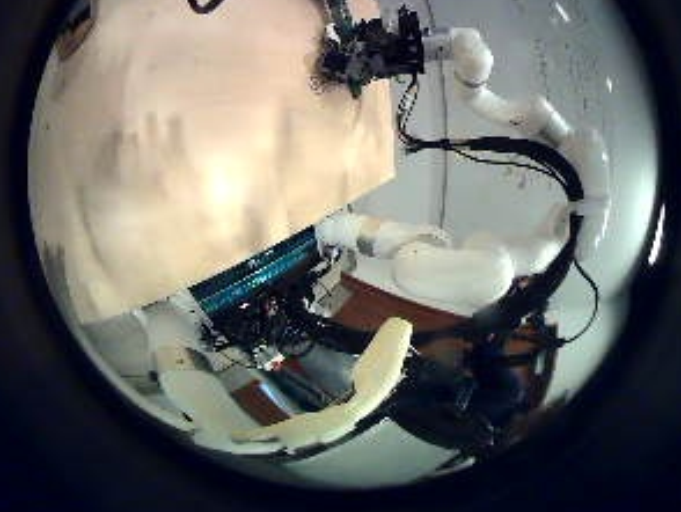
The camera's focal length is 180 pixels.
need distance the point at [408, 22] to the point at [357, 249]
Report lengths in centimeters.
52.9 cm
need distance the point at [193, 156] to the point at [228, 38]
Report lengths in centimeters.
19.9 cm
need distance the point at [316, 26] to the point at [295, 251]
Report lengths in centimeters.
55.8 cm
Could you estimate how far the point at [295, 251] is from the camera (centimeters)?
45.1 cm
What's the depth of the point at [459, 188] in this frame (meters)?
0.874 m
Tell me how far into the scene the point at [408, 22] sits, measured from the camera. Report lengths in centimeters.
10.8 cm
